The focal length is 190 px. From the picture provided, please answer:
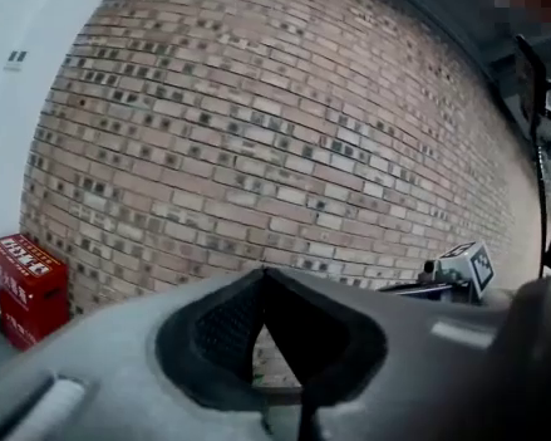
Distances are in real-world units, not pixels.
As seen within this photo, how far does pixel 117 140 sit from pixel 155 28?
1.722 ft

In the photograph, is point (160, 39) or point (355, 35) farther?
point (355, 35)

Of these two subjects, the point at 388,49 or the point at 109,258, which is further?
the point at 388,49

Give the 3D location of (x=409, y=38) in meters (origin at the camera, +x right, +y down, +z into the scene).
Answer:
(0.906, -1.100, 0.707)

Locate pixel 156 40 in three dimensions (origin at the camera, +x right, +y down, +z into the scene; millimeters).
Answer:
(-498, -709, 465)

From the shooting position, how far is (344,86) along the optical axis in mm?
674

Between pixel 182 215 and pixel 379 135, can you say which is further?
pixel 379 135

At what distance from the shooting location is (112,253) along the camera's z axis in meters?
0.61

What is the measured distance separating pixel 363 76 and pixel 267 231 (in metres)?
0.84

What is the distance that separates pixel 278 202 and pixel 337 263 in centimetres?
37.5

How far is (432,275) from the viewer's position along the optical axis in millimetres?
241

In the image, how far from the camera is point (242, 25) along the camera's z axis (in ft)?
1.73

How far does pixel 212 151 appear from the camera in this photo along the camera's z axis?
2.033 feet

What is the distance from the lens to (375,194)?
31.43 inches

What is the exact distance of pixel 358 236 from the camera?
815 millimetres

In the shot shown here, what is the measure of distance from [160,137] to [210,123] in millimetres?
194

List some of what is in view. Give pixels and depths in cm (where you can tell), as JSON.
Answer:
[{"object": "fire extinguisher box", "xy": [26, 290]}, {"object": "brick wall", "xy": [278, 113], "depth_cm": 64.1}]

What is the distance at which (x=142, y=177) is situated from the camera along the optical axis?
22.96 inches
